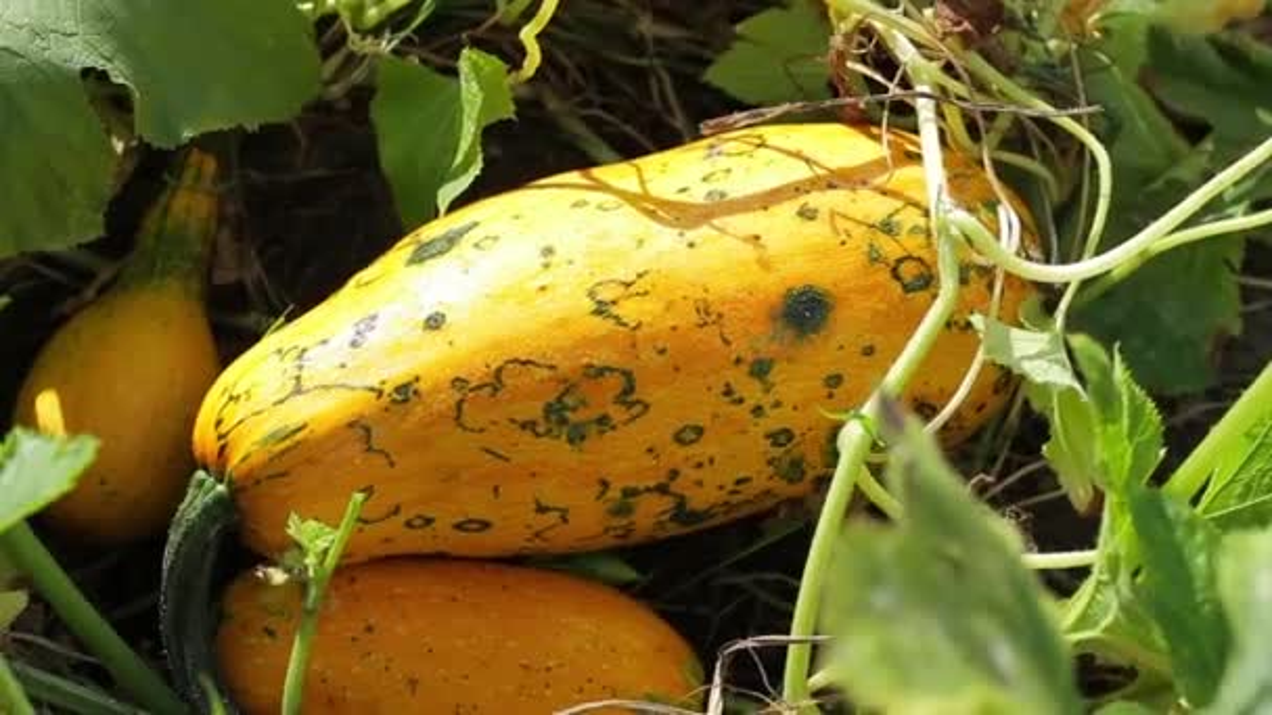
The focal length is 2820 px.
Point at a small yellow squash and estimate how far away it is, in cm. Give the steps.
Position in the image: (137, 371)
Edge pixels: (91, 542), (195, 149)
Size in pixels = √((195 − 91)² + (542 − 149)²) = 407 px
Actual size ≈ 14.4 cm
Distance from the camera = focal length × actual size / size in pixels = 2820 × 14.4 / 407 = 99.8 cm
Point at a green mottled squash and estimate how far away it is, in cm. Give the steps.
Position in the image: (607, 350)
Edge pixels: (199, 463), (990, 218)
Size in pixels = √((990 − 199)² + (463 − 218)²) = 828 px
Actual size ≈ 27.2 cm
Distance from the camera = focal length × actual size / size in pixels = 2820 × 27.2 / 828 = 92.6 cm
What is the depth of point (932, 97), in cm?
95.2
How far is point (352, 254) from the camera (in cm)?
112.5
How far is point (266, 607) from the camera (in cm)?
95.9
